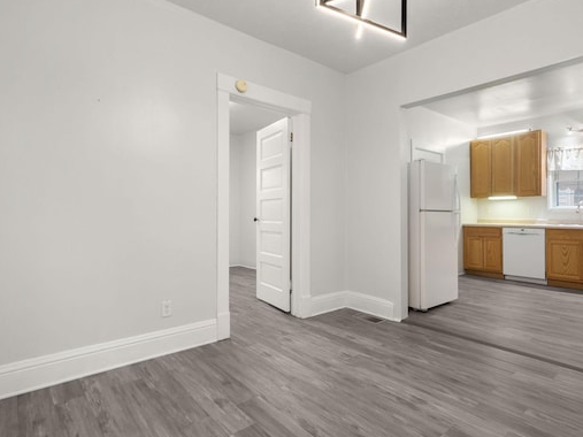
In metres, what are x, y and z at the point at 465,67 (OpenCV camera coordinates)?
(1.55, -1.35, 2.98)

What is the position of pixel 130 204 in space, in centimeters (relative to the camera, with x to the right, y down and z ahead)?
(-118, -11, 272)

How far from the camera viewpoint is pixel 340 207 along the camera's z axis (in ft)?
13.5

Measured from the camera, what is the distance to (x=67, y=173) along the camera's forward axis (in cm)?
247

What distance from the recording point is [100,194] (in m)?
2.59

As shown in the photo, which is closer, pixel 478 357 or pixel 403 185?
pixel 478 357

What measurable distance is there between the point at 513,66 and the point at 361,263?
7.82 feet

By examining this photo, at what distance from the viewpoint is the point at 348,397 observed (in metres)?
2.10

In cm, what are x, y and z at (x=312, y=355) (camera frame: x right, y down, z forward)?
(17, 106, 273)

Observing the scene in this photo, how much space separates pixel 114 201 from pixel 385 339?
95.9 inches

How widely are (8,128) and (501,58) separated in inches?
140

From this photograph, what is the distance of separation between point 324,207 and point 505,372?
2.29 m

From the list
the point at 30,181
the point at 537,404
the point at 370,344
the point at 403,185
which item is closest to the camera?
the point at 537,404

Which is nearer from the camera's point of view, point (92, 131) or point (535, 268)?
point (92, 131)

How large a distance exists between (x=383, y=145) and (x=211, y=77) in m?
1.84

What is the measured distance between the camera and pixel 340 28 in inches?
122

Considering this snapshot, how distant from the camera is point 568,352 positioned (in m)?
2.62

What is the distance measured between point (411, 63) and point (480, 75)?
0.77 meters

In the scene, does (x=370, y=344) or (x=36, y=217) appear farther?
(x=370, y=344)

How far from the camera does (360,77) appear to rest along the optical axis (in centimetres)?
396

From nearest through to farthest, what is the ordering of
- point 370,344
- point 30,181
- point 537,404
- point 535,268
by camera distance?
1. point 537,404
2. point 30,181
3. point 370,344
4. point 535,268

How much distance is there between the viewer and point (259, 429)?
183 cm

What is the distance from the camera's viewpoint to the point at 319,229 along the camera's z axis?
3.91 meters
